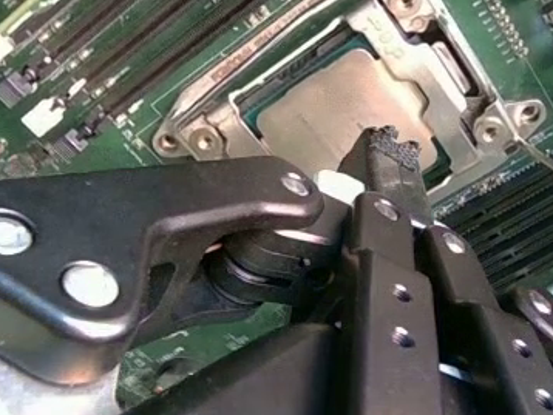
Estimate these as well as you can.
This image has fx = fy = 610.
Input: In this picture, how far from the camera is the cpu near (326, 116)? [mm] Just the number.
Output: 172
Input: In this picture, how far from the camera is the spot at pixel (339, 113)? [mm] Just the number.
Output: 171
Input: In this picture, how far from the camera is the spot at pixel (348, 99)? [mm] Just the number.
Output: 169
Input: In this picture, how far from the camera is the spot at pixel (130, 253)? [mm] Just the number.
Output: 80
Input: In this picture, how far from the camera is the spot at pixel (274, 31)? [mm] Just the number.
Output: 167
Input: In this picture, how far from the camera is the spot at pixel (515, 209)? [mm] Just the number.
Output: 190
